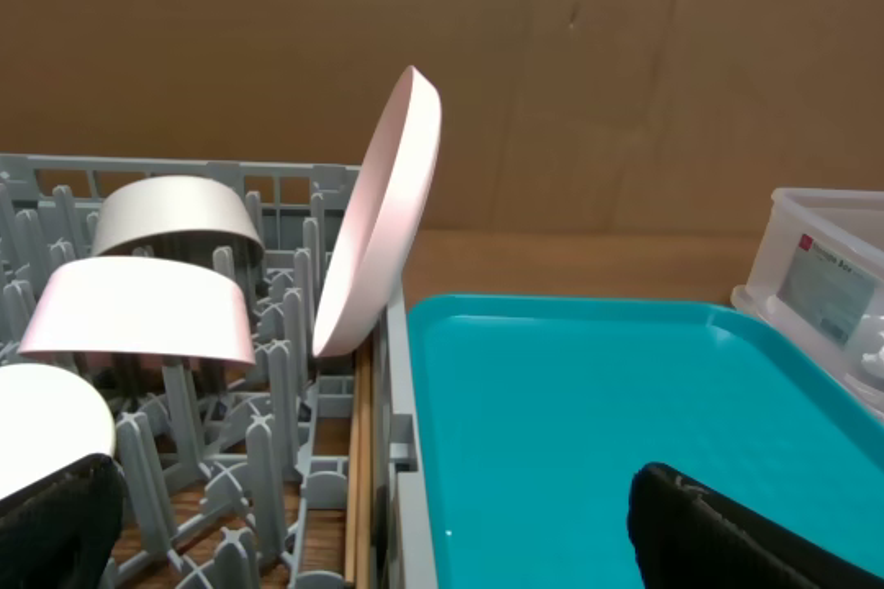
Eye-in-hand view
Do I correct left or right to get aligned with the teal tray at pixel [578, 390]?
right
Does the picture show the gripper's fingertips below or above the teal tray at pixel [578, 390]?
below
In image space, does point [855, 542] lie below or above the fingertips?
below
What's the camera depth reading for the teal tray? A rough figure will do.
37cm
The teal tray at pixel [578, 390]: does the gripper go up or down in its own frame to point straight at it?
down
